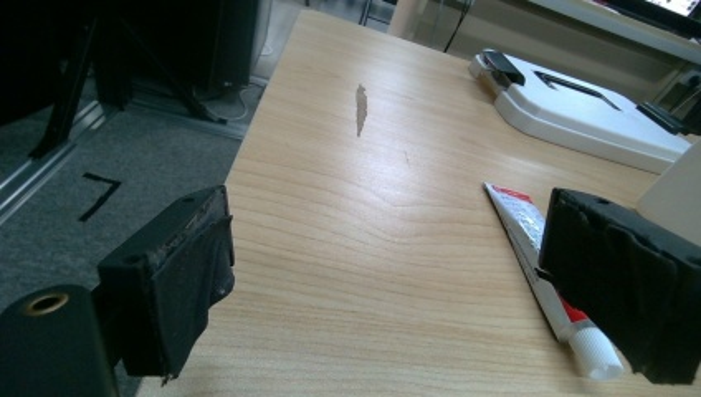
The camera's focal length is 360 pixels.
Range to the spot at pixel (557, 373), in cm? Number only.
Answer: 15.4
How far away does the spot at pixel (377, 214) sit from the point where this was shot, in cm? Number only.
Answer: 19.5
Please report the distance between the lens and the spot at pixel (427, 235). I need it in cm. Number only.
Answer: 19.4
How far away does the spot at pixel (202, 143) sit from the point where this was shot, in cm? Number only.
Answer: 110.6
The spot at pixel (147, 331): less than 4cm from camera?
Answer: No.
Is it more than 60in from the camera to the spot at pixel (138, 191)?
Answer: No.
